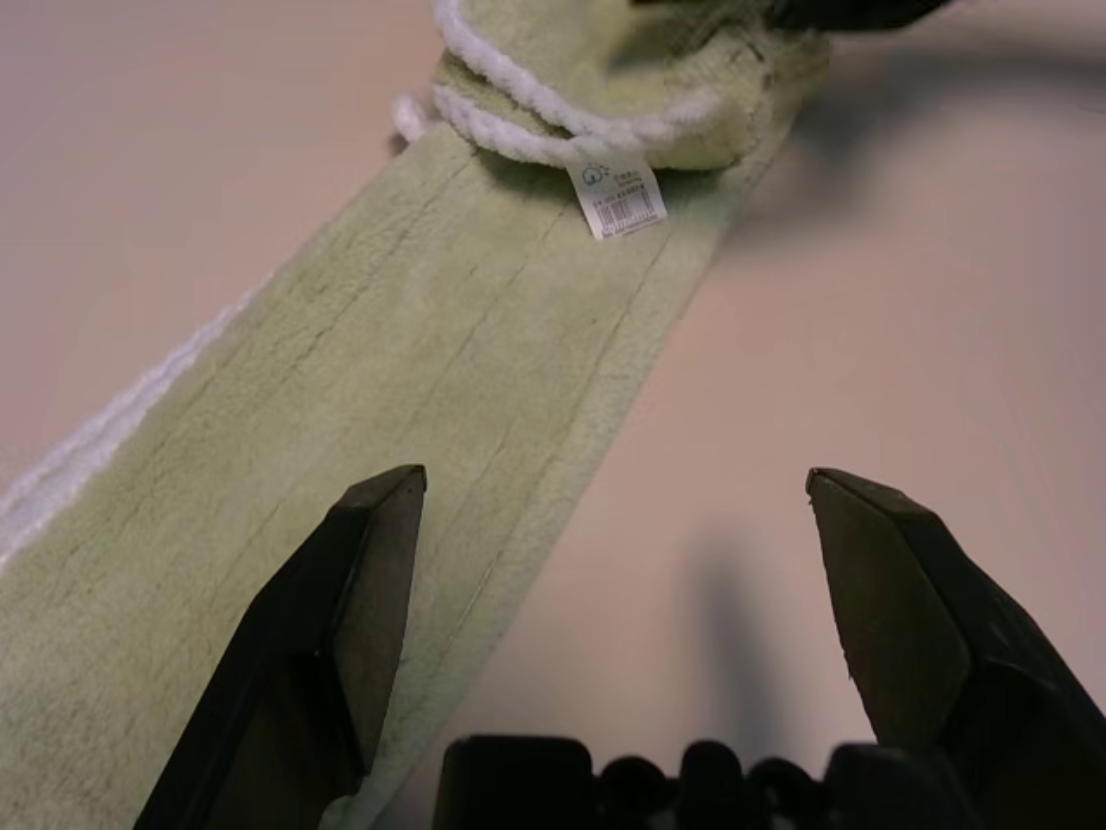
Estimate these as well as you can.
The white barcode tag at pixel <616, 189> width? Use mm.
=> About 25 mm
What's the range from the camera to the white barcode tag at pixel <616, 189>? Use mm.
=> About 214 mm
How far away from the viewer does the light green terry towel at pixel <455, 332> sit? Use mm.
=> About 186 mm
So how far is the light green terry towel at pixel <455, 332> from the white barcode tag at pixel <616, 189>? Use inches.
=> About 2.9 in
